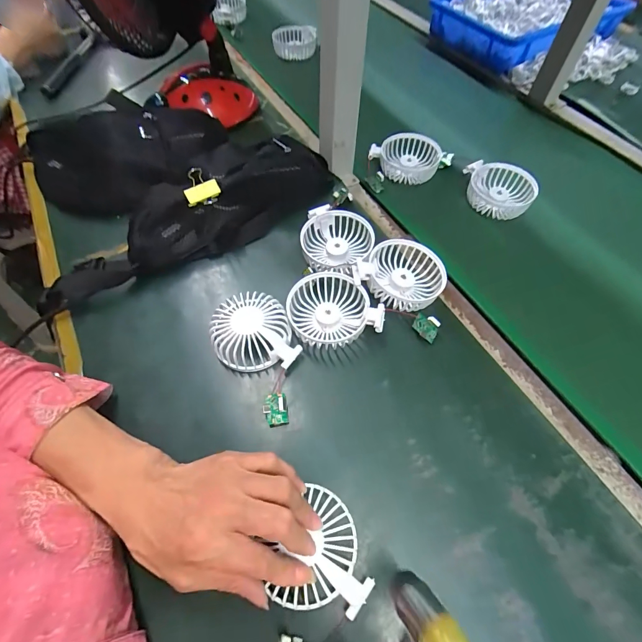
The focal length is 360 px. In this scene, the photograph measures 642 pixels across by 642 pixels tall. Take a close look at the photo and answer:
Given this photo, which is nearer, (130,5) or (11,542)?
(11,542)

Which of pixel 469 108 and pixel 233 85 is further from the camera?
pixel 469 108

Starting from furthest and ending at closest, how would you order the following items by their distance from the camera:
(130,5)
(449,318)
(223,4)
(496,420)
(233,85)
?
(223,4)
(233,85)
(130,5)
(449,318)
(496,420)

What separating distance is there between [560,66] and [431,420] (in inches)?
25.15

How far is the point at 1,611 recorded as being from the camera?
185 millimetres

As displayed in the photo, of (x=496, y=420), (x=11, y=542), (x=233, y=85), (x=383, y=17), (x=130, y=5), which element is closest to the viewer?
(x=11, y=542)

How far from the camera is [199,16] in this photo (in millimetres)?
531

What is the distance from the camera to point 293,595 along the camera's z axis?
278 mm

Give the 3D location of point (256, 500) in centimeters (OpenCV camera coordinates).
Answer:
(-4.5, 12.5, 25.0)

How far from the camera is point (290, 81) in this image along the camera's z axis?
82.2cm

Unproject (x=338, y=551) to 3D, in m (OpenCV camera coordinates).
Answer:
(0.014, 0.178, 0.277)

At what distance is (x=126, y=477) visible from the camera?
270 millimetres

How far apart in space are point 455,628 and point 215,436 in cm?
24.5

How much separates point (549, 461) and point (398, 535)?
0.155 meters

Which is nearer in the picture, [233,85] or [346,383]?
[346,383]

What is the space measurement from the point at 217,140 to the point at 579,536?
2.055 ft

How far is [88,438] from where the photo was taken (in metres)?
0.292

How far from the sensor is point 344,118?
446 mm

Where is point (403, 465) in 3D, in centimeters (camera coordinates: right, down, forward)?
(7.7, 13.6, 33.7)

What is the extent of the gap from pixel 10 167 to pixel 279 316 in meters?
0.764

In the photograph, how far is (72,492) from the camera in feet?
0.872

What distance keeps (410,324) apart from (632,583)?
0.277 m

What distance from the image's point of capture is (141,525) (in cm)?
24.8
